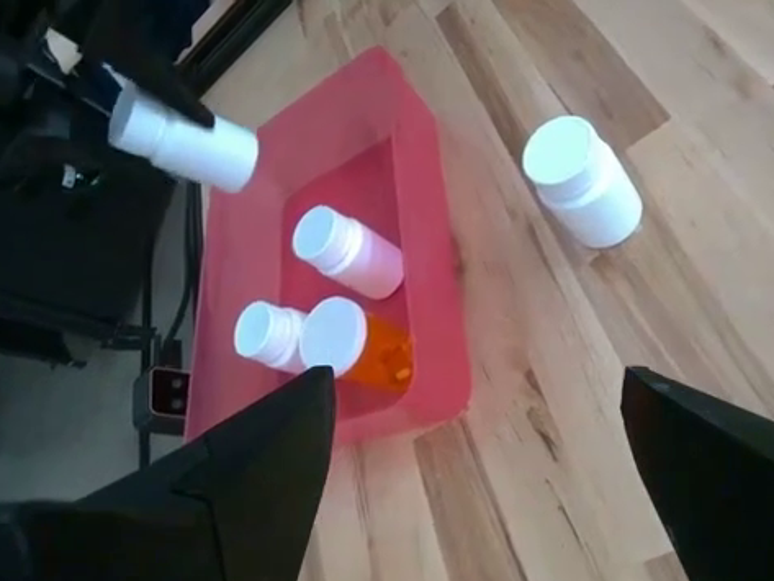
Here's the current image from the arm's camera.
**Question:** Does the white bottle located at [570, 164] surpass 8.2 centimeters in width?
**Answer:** nope

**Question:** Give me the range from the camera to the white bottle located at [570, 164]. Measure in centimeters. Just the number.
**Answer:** 23.7

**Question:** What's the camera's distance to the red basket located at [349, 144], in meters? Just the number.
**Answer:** 0.434

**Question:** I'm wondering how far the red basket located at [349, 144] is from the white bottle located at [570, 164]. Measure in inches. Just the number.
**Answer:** 9.7

